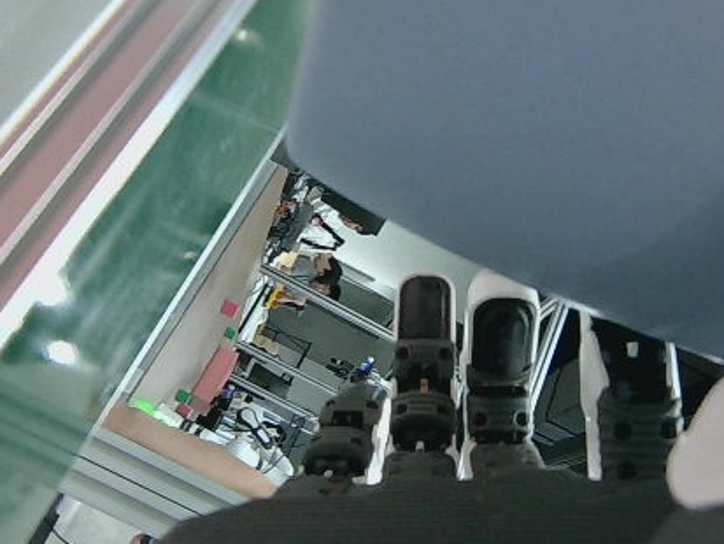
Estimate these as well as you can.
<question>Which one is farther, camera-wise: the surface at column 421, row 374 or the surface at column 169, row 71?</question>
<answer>the surface at column 169, row 71</answer>
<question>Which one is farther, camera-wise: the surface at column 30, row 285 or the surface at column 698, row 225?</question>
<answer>the surface at column 30, row 285</answer>
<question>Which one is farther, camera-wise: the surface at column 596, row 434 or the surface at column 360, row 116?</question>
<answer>the surface at column 596, row 434</answer>
